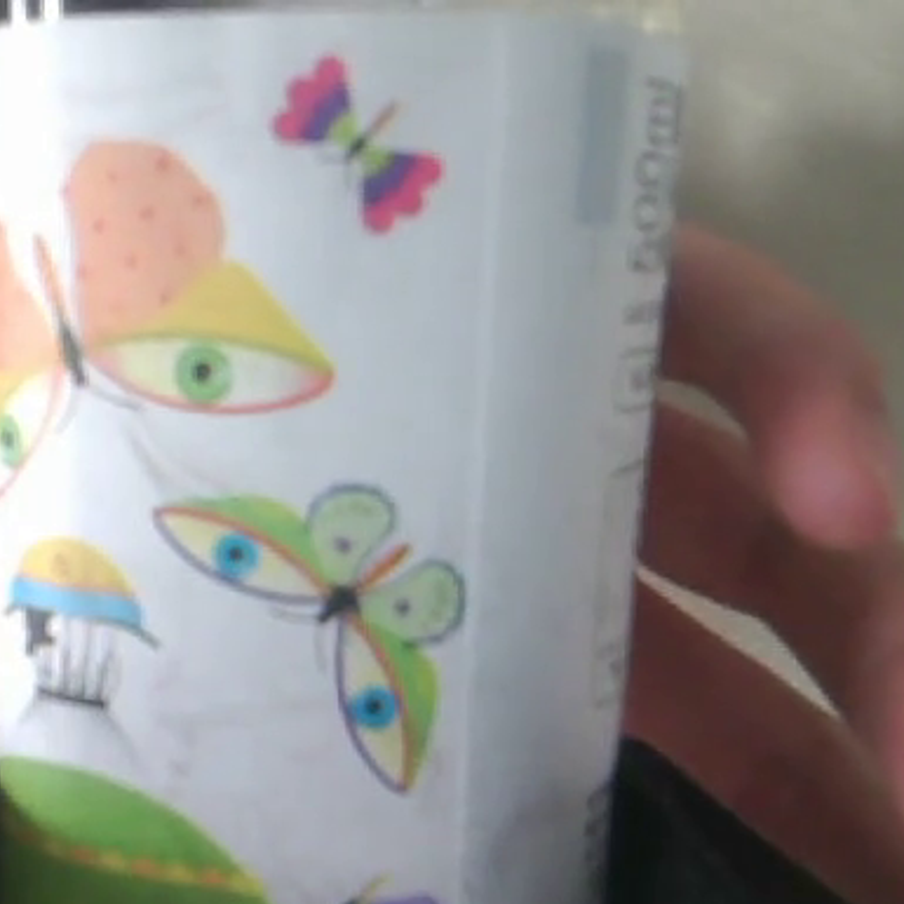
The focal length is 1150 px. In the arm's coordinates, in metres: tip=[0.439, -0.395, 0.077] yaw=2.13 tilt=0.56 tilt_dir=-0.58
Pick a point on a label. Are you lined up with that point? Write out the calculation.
Label: pixel (325, 271)
Going straight down, the gripper lands at: (312, 819)
Offset right in the image ≈ 0.007 m
Offset up in the image ≈ 0.065 m
Image right, in the arm's axes = (cos(yaw), sin(yaw)) = (cos(2.13), sin(2.13)) = (-0.531, 0.848)
Image up, in the arm's axes = (-sin(yaw), cos(yaw)) = (-0.848, -0.531)
Move = offset right * image right + offset up * image up = 0.007 * (-0.531, 0.848) + 0.065 * (-0.848, -0.531) = (-0.059, -0.029) m
New position = tip + move = (0.439, -0.395) + (-0.059, -0.029) = (0.380, -0.424) m
Length of the move = sqrt((-0.059)^2 + (-0.029)^2) = 0.066 m
Lined up (within 0.02 m)? 0.066 >= 0.02, so no
